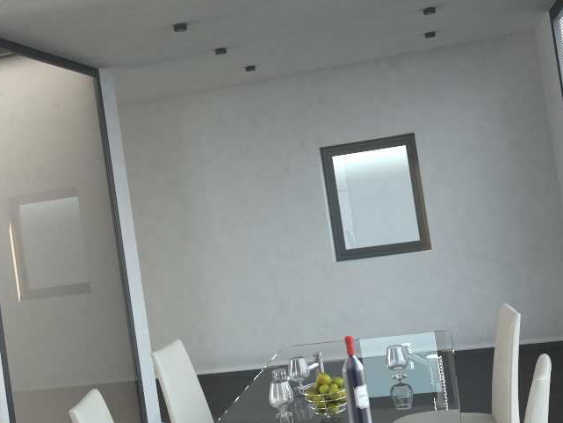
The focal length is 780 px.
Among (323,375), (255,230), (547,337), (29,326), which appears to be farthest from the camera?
(255,230)

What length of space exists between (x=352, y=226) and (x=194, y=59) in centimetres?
250

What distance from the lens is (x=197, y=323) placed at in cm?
759

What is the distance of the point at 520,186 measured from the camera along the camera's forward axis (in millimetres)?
6967

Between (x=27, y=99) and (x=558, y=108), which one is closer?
(x=27, y=99)

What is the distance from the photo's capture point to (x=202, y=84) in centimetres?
704

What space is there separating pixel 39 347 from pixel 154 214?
11.2ft

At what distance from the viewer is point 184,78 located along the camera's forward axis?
658 centimetres

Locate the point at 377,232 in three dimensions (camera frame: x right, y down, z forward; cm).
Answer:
(90, 20, 744)

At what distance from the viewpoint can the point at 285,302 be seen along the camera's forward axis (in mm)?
7420

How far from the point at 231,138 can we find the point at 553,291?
3.22 meters

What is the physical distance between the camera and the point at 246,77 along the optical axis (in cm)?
702

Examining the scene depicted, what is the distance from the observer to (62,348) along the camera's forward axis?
4574 millimetres

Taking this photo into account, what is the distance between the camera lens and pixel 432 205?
7.12 metres

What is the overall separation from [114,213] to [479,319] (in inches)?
136

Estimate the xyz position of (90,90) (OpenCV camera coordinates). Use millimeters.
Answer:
(-1353, -856, 5425)

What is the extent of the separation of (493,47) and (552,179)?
1.28m

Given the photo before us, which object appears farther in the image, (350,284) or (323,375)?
(350,284)

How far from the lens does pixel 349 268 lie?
729 cm

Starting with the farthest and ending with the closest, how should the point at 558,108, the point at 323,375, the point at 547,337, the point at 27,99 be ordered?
the point at 547,337
the point at 558,108
the point at 27,99
the point at 323,375

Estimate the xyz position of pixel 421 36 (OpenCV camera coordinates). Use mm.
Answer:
(1123, -1408, 6274)

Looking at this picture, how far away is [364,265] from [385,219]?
1.63 feet

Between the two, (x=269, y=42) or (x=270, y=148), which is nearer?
(x=269, y=42)
